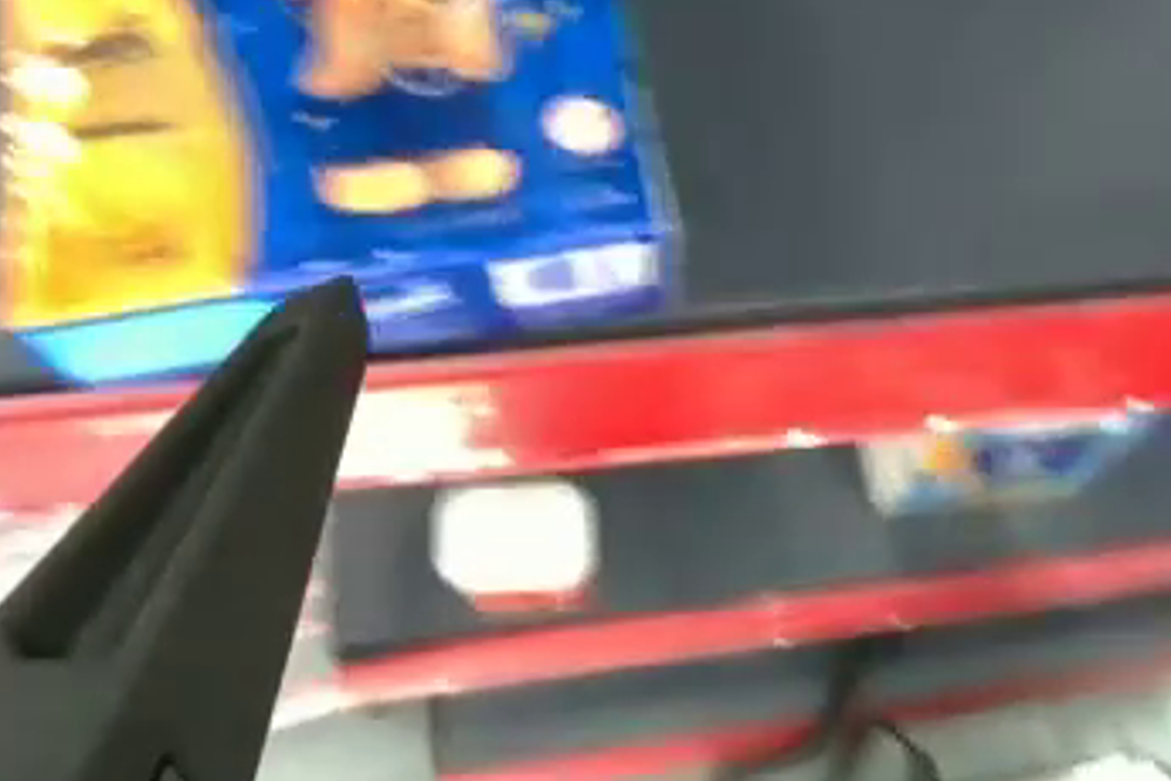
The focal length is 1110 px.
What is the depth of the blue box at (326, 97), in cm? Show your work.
Real span ≈ 15.5 cm
Opposite edges: (1, 129), (630, 69)
Apparent span = √((630 - 1)² + (129 - 69)²) = 632 px
Distance = focal length · real span / apparent span = 1110 · 15.5 / 632 = 27.2 cm
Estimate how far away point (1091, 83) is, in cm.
35.4
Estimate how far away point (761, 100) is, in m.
0.341
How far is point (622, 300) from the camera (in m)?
0.294
